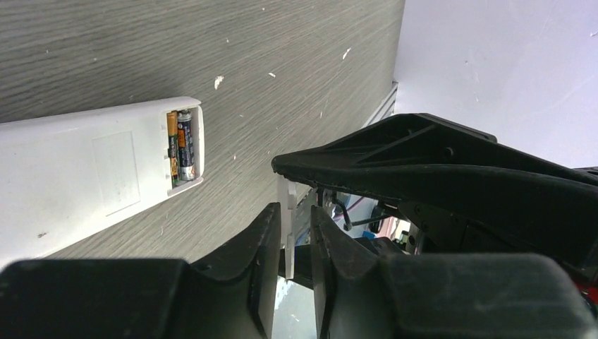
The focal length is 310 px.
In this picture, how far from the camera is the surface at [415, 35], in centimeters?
61.8 centimeters.

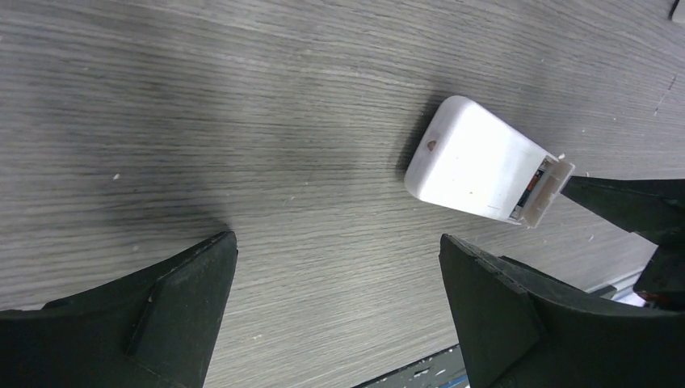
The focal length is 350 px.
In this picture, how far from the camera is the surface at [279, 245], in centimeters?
16.7 centimeters.

